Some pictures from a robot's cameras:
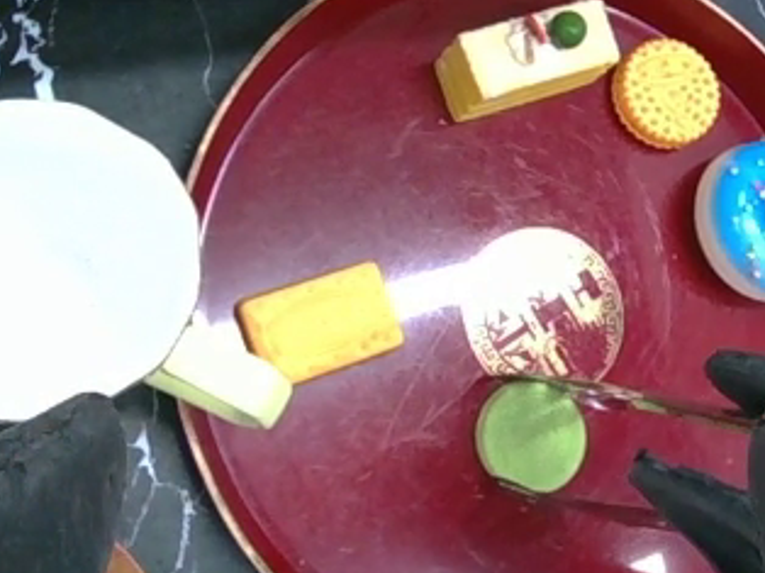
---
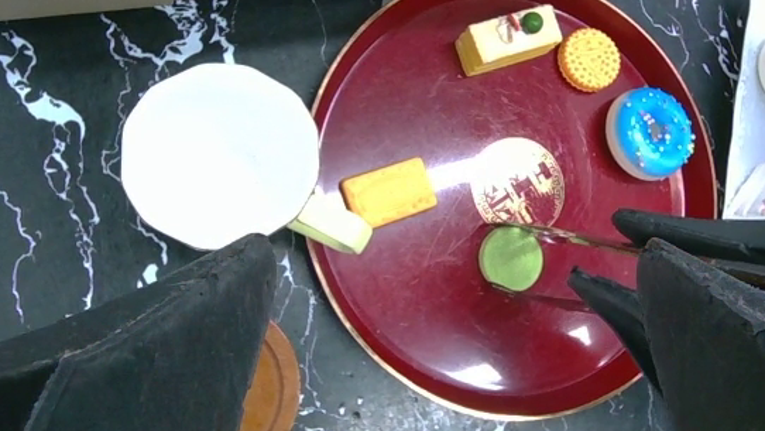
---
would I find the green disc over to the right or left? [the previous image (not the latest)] right
